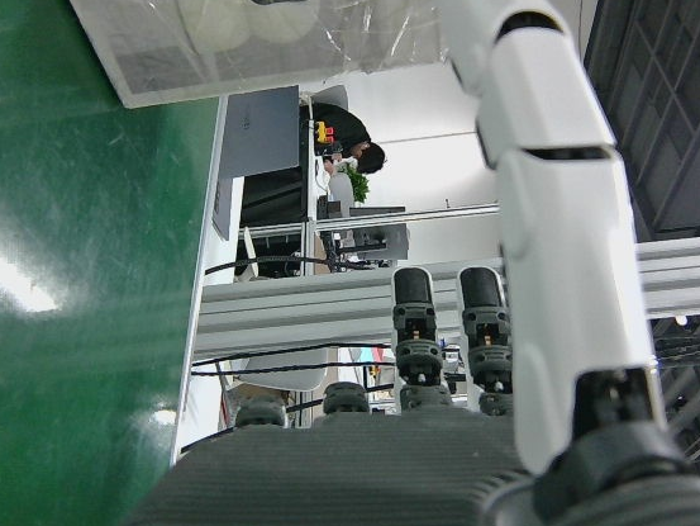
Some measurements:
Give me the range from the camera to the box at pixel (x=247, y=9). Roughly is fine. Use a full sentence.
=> From the lens, the box at pixel (x=247, y=9) is about 0.24 m away.
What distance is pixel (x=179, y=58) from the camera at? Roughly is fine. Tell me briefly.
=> The photo places pixel (x=179, y=58) at a depth of 0.26 m.
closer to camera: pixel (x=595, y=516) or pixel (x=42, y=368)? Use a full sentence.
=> From the camera's viewpoint, the closer of pixel (x=595, y=516) and pixel (x=42, y=368) is pixel (x=595, y=516).
